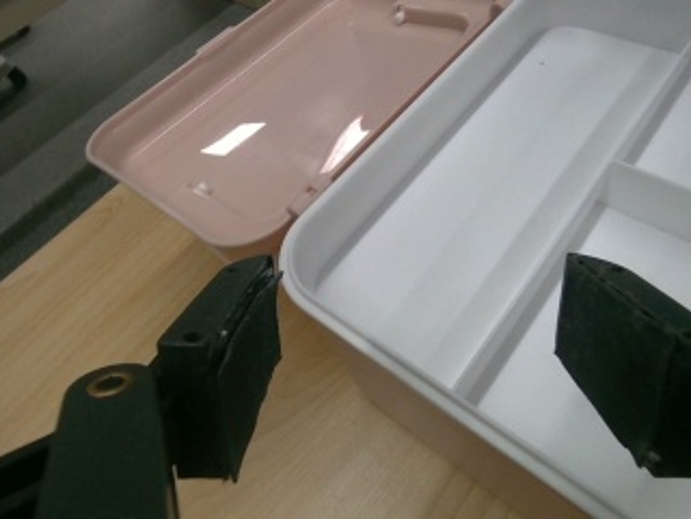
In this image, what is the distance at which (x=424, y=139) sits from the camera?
21.0 cm

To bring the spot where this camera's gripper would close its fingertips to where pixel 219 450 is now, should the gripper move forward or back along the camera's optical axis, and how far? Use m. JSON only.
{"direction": "back", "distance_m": 0.041}

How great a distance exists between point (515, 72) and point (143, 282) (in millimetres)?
275

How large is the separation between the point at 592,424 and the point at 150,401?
0.138 meters

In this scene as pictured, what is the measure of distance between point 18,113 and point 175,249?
1.563 m

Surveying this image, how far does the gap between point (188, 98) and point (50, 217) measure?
1.190 meters

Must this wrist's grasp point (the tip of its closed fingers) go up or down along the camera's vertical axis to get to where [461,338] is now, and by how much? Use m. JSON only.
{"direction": "down", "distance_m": 0.021}

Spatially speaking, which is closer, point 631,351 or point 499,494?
point 631,351

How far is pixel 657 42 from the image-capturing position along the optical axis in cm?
22.1

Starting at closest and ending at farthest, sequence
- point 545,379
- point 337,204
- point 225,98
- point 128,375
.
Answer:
point 128,375
point 545,379
point 337,204
point 225,98

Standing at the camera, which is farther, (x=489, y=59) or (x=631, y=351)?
(x=489, y=59)

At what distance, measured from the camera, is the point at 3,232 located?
1.269m

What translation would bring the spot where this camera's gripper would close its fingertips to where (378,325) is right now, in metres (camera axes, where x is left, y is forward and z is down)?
(0.003, 0.063, 0.017)

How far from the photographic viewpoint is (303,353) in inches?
11.31

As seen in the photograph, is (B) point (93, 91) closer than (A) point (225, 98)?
No

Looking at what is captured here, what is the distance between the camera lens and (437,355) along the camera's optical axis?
0.545 ft

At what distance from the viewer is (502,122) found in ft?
0.721

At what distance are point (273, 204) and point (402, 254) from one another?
7.4cm

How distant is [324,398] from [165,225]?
0.618ft

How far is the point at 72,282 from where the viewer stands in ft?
1.150

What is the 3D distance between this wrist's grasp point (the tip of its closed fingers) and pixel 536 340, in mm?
74

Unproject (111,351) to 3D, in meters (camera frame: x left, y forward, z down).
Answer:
(0.152, 0.314, 0.060)

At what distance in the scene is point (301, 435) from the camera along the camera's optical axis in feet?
0.857

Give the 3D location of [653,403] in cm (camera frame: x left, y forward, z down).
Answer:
(-4.7, 6.8, 2.2)

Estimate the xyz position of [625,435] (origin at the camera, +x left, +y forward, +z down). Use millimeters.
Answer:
(-46, 75, 29)

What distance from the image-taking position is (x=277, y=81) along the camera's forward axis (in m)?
0.296

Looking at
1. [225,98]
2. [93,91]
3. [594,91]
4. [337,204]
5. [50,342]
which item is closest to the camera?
[337,204]
